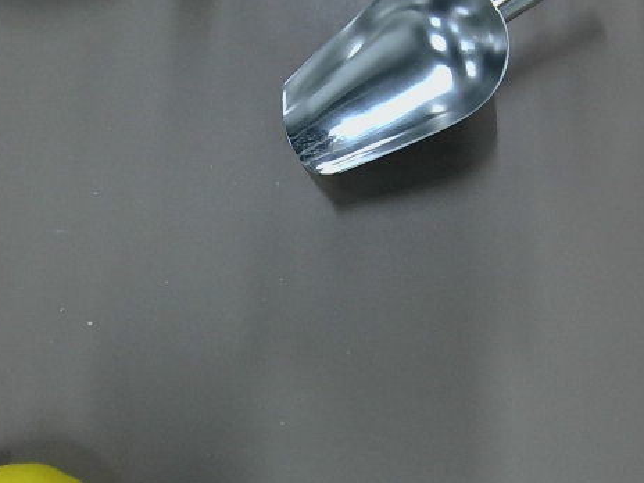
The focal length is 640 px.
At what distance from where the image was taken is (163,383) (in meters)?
0.39

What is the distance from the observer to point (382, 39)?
41.4 centimetres

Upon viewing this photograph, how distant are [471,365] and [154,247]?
0.693ft

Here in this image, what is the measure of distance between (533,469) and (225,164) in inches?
10.65

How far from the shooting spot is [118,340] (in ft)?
1.31

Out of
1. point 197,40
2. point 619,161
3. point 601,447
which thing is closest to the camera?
point 601,447

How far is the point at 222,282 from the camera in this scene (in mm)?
405

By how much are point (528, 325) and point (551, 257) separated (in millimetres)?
47

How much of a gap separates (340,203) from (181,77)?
0.14m

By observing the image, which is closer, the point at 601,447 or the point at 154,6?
the point at 601,447

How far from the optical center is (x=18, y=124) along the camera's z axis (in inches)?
17.23

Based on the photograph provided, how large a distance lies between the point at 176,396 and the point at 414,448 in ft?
0.48

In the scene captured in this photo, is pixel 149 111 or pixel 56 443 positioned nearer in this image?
pixel 56 443

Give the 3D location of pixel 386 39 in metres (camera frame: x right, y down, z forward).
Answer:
(0.041, -0.128, 0.414)

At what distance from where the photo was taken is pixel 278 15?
0.45m

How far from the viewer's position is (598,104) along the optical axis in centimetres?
42.8

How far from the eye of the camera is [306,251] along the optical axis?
0.41m

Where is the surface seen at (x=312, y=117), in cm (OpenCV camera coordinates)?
(-0.6, -7.9, 41.5)

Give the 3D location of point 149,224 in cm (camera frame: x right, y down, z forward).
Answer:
(-11.0, -1.1, 41.7)

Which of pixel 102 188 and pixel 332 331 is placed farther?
pixel 102 188

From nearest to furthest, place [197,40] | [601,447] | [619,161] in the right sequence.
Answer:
[601,447] → [619,161] → [197,40]

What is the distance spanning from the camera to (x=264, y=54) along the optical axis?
0.45m

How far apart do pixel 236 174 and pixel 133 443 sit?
178mm
